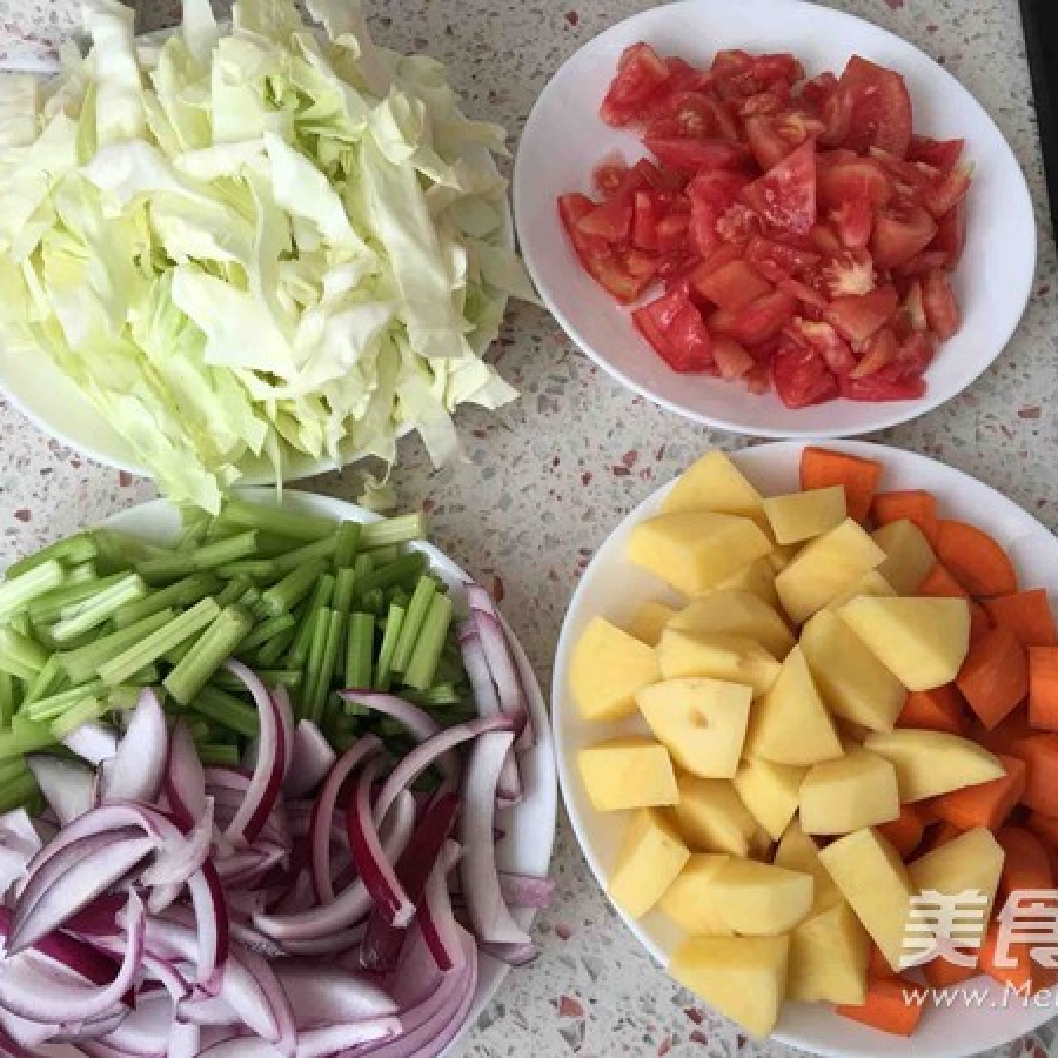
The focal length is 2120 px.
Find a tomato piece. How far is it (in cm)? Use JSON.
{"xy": [873, 109], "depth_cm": 73.7}
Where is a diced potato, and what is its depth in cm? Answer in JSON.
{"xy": [697, 548], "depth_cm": 64.1}
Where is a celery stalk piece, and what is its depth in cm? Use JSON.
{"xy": [158, 643], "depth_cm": 62.2}
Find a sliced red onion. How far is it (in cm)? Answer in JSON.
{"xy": [483, 842], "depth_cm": 62.2}
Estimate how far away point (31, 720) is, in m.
0.621
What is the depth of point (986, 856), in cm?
61.2
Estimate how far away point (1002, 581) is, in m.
0.673
